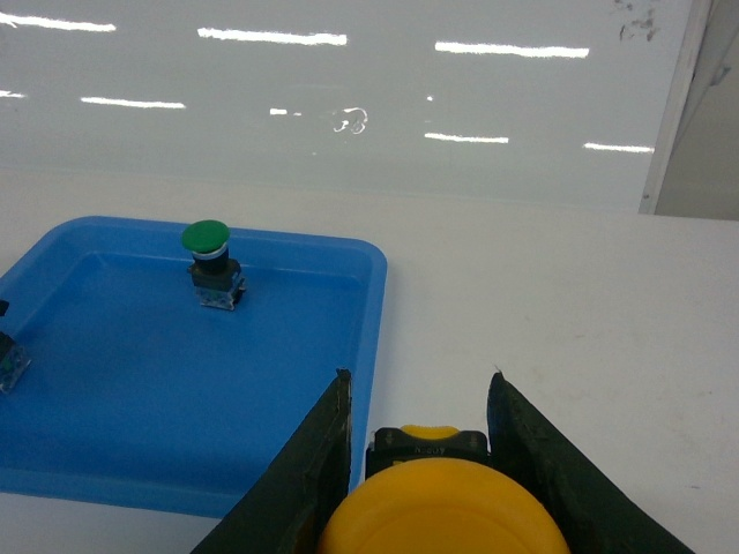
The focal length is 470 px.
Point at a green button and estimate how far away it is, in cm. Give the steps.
Position in the image: (203, 237)
Edges: (183, 243), (228, 229)
Apparent size = sqrt((228 - 183)**2 + (243 - 229)**2) = 47 px
Physical size ~ 3.7 cm
Depth = focal length * physical size / apparent size = 470 * 3.7 / 47 = 37.0 cm
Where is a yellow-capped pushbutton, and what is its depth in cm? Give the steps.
Position in the image: (432, 504)
Edges: (340, 506), (542, 506)
Apparent size = 542 - 340 = 202 px
Physical size ~ 3.0 cm
Depth = focal length * physical size / apparent size = 470 * 3.0 / 202 = 7.0 cm
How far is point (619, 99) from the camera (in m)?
0.57
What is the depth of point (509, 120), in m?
0.58
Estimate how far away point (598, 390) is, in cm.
38.1
